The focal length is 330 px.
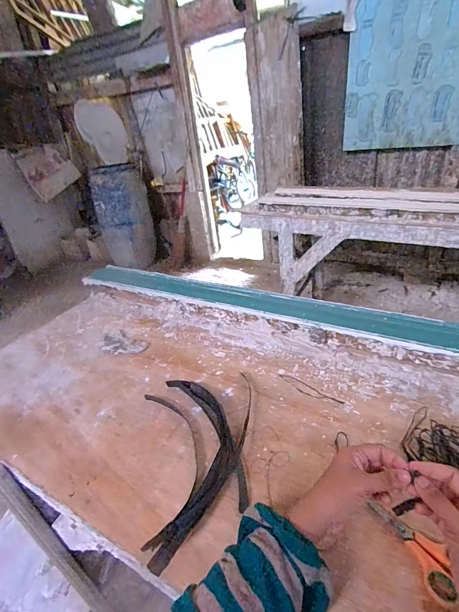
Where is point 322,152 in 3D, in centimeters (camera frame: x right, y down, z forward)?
(64.3, -106.6, 225.8)

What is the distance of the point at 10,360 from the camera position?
0.77 meters

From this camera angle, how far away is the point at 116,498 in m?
0.46

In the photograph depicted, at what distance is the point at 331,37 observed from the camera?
1.88 m

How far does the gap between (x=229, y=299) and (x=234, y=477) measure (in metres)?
0.43

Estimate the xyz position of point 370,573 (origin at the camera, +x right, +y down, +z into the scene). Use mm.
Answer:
(154, 293, 356)

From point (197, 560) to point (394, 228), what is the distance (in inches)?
52.54

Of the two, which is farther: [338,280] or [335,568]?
[338,280]

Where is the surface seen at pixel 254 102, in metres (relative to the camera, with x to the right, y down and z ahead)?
(0.176, -1.428, 2.280)

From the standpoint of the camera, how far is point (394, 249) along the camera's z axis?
2.28 metres

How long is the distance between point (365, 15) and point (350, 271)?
1492mm

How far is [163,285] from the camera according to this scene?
94.8cm

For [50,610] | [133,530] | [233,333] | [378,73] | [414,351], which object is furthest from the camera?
[378,73]

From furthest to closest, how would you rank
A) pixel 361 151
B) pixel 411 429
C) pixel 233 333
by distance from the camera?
1. pixel 361 151
2. pixel 233 333
3. pixel 411 429

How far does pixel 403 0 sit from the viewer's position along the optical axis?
1.68 m

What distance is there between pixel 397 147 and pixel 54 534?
2.44 meters

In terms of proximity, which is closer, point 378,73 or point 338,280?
point 378,73

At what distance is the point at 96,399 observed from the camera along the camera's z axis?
2.079ft

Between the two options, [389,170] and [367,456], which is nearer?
[367,456]

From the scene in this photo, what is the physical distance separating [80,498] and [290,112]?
222.1cm

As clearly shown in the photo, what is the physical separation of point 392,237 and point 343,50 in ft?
4.49

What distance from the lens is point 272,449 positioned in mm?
505

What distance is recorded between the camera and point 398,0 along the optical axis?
1693 millimetres
